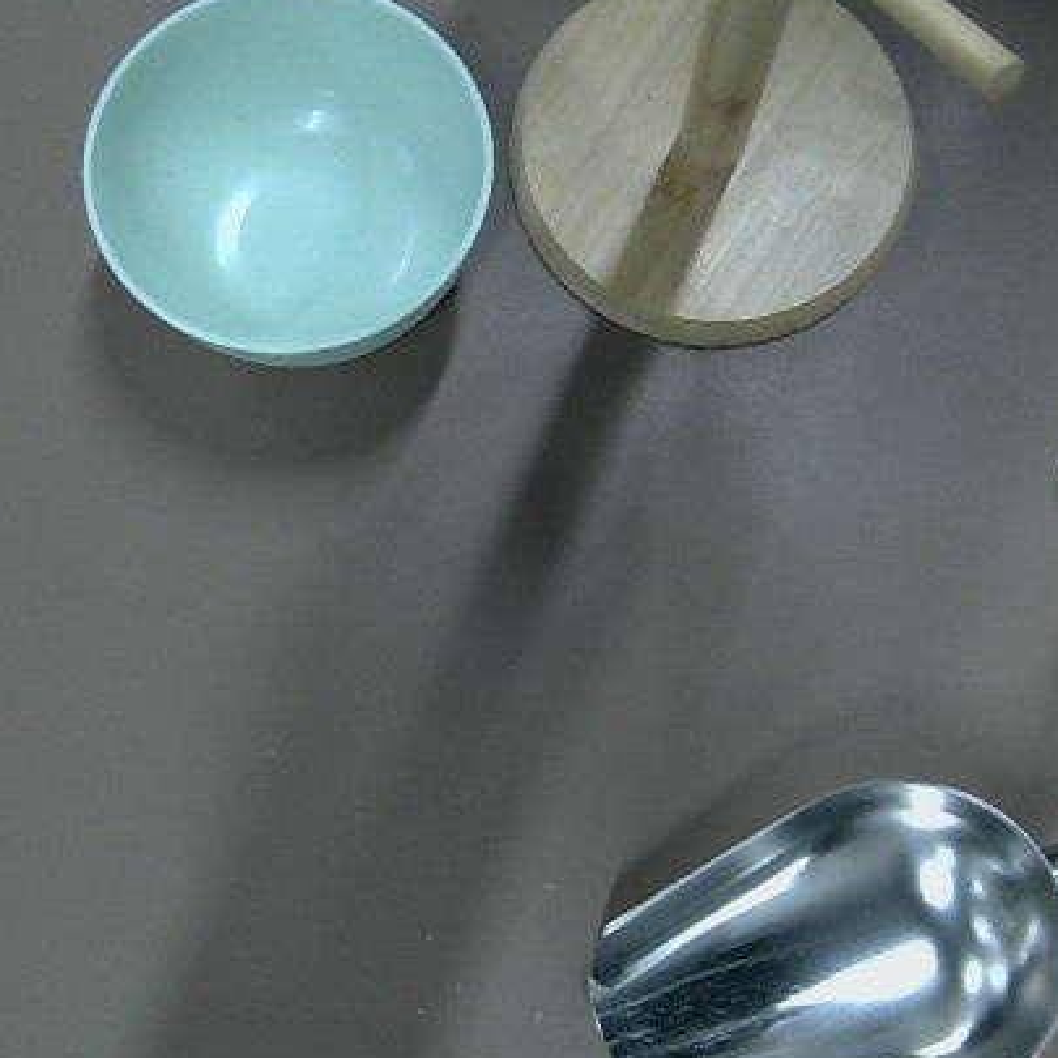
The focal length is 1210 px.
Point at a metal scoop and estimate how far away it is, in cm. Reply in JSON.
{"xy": [863, 965], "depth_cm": 38.7}
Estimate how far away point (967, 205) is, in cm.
45.4
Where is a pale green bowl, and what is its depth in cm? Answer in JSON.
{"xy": [288, 160], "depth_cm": 44.4}
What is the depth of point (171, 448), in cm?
43.8
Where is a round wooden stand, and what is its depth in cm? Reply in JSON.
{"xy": [714, 150], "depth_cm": 42.9}
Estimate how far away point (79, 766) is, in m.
0.42
